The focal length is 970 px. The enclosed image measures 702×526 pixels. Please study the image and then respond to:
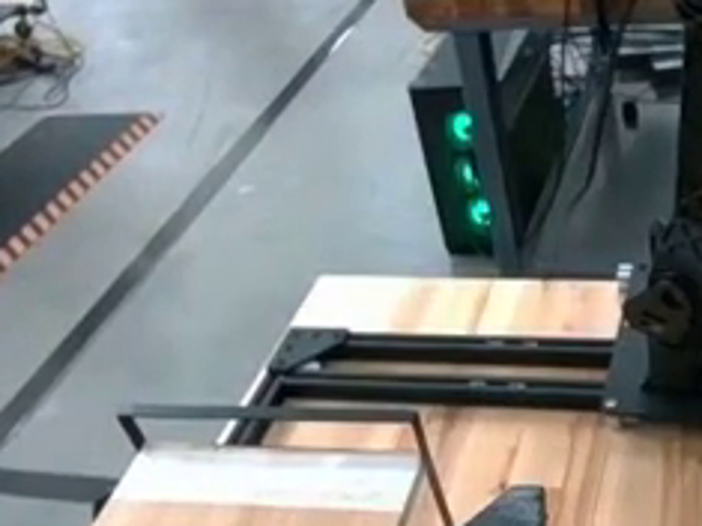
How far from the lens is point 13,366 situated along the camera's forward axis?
8.671ft

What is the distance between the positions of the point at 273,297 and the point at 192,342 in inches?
9.05

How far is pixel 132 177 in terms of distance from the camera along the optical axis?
3360 mm

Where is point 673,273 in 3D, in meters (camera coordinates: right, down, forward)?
(0.240, 0.005, 0.701)

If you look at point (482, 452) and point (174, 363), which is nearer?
point (482, 452)

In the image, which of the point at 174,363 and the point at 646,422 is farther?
the point at 174,363

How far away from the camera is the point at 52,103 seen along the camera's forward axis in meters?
4.00

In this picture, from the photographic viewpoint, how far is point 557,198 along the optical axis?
7.699 feet

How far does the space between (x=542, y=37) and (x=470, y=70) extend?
53.6cm

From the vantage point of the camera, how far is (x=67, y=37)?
4417 mm

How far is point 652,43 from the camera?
274.2 centimetres

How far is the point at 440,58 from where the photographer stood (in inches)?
92.47

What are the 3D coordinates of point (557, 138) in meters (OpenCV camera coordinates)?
(0.512, -0.312, 2.411)

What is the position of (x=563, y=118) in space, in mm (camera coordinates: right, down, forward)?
(534, -369, 2444)

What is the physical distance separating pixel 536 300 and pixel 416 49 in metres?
2.90

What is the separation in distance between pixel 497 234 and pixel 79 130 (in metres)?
2.10

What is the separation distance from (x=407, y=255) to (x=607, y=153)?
632 mm

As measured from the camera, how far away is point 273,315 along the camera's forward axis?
255.6 centimetres

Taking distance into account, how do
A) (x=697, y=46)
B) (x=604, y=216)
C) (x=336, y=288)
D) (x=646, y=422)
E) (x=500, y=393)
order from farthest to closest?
(x=604, y=216) > (x=336, y=288) > (x=500, y=393) > (x=646, y=422) > (x=697, y=46)

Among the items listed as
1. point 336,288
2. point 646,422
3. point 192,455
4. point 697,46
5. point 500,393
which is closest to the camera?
point 697,46

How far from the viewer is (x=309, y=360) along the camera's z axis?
36.51 inches

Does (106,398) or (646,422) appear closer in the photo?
(646,422)

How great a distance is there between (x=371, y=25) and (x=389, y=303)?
316.3 centimetres
